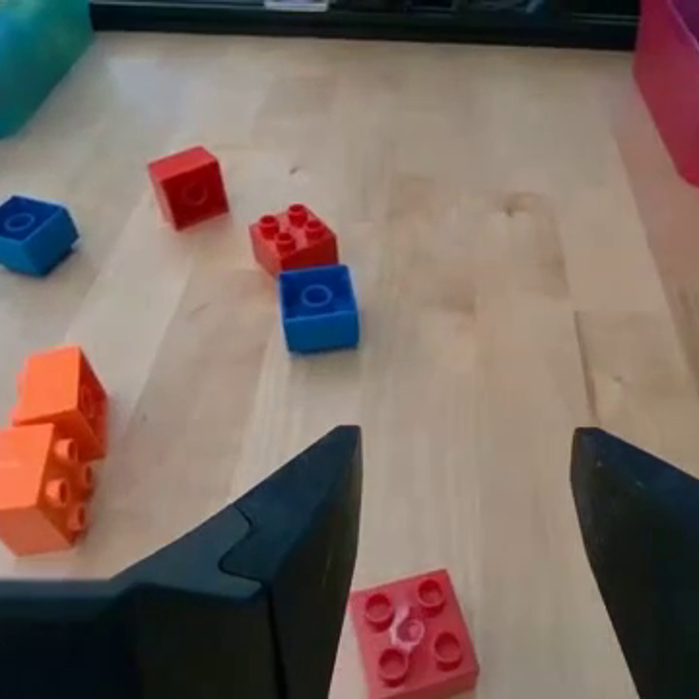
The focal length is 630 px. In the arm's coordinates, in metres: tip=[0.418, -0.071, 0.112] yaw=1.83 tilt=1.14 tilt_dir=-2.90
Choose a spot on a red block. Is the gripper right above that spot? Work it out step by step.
Red block: pixel (414, 632)
Where the gripper would land: (433, 663)
Offset right in the image: about -0.005 m
Offset up in the image: about 0.009 m
Image right, in the arm's axes = (cos(yaw), sin(yaw)) = (cos(1.83), sin(1.83)) = (-0.256, 0.967)
Image up, in the arm's axes = (-sin(yaw), cos(yaw)) = (-0.967, -0.256)
Move = offset right * image right + offset up * image up = -0.005 * (-0.256, 0.967) + 0.009 * (-0.967, -0.256) = (-0.007, -0.007) m
Target = tip + move = (0.418, -0.071) + (-0.007, -0.007) = (0.411, -0.078) m
Distance to move = sqrt((-0.007)^2 + (-0.007)^2) = 0.010 m
Lined up (within 0.02 m)? 0.010 < 0.02, so yes
